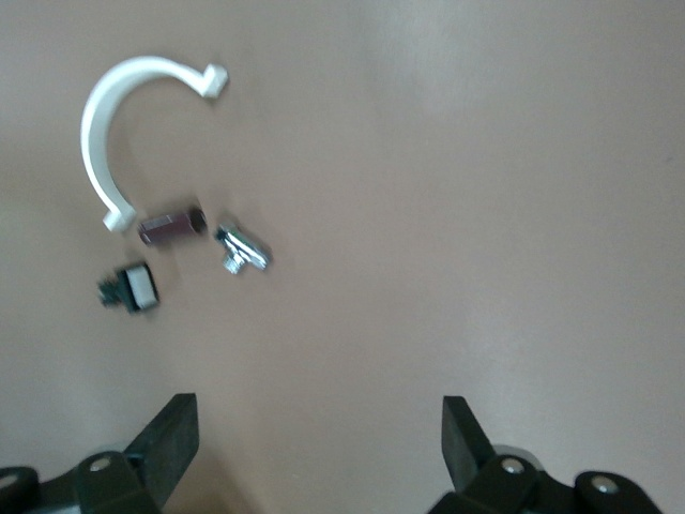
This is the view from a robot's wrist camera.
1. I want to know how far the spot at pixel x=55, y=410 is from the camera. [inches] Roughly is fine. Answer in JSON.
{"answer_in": 20}
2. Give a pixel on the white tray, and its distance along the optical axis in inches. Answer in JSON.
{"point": null, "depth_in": null}
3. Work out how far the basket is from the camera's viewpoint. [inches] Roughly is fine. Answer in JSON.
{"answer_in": null}
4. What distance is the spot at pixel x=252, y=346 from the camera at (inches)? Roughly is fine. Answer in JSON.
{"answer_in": 18}
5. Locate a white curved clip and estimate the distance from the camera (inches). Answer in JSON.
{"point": [94, 129], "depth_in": 17}
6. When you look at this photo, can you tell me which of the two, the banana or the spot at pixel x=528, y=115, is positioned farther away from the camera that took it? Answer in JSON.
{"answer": null}
